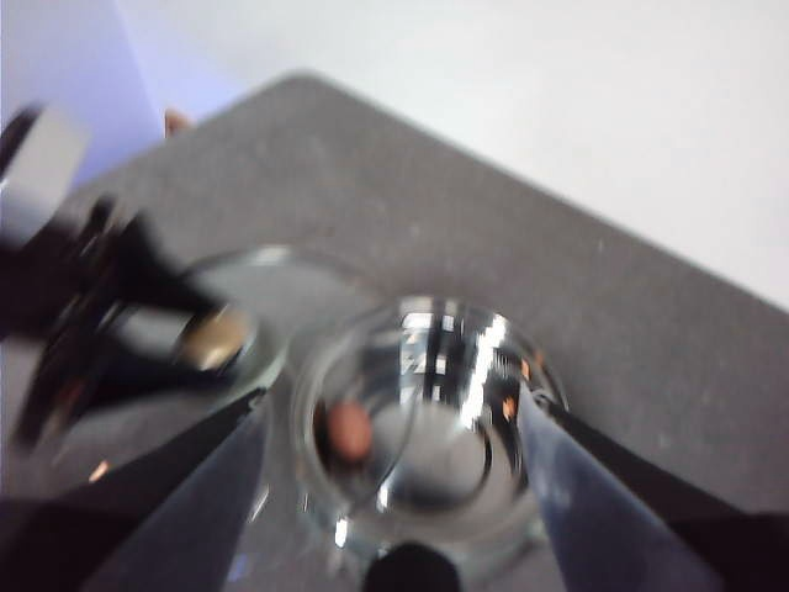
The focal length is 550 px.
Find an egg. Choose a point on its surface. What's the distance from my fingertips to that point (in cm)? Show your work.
Where the fingertips would meet: pixel (403, 401), depth ≈ 13.4 cm
Egg: pixel (349, 426), depth ≈ 49.6 cm
Forward = object depth - fingertip depth = 49.6 - 13.4 = 36.2 cm
Right of the fingertips ≈ -4.9 cm
Down from the fingertips ≈ 9.2 cm
Total distance = sqrt(forward^2 + right^2 + down^2) = sqrt(36.2^2 + (-4.9)^2 + 9.2^2) = 37.7 cm
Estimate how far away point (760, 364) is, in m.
0.65
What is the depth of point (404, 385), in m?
0.55
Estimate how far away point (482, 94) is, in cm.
80.2
